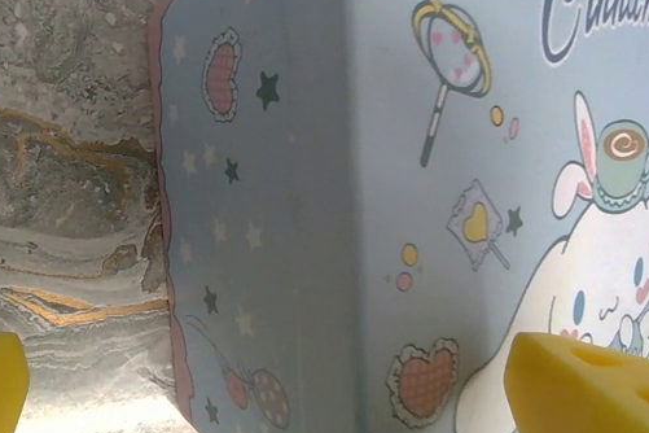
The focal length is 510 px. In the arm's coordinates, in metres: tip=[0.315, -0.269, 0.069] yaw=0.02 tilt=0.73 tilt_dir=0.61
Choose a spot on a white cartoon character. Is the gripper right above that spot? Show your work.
White cartoon character: at (590, 292)
Spot straight below the gripper: (264, 362)
Error right in the image ≈ 0.079 m
Error up in the image ≈ 0.004 m
Image right, in the arm's axes = (cos(yaw), sin(yaw)) = (cos(0.02), sin(0.02)) = (1.000, 0.020)
Image up, in the arm's axes = (-sin(yaw), cos(yaw)) = (-0.020, 1.000)
Move = error right × image right + error up × image up = 0.079 × (1.000, 0.020) + 0.004 × (-0.020, 1.000) = (0.079, 0.006) m
Goal = tip + move = (0.315, -0.269) + (0.079, 0.006) = (0.394, -0.263) m
Length of the move = √(0.079² + 0.006²) = 0.079 m
Lined up (within 0.02 m)? 0.079 ≥ 0.02, so no
